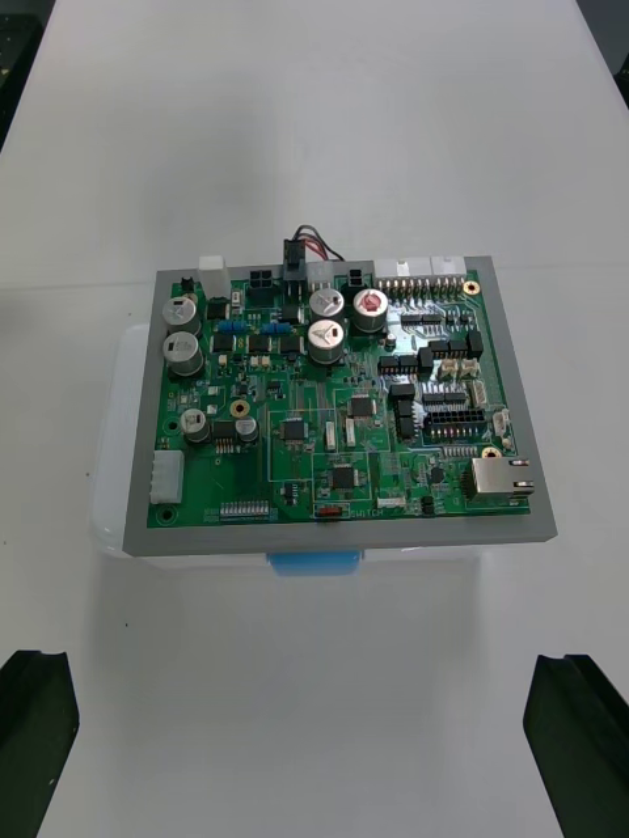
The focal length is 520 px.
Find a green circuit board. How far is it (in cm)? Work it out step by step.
Location: (341, 440)
Opposite edges: (160, 404), (502, 390)
Span in the image = √((502 − 160)² + (404 − 390)²) = 342 px
True span ≈ 16.8 cm
Distance from the camera = focal length × true span ÷ span in the image = 520 × 16.8 ÷ 342 = 25.5 cm
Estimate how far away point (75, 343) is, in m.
0.45
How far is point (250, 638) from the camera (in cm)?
33.9
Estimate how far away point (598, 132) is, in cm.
55.4
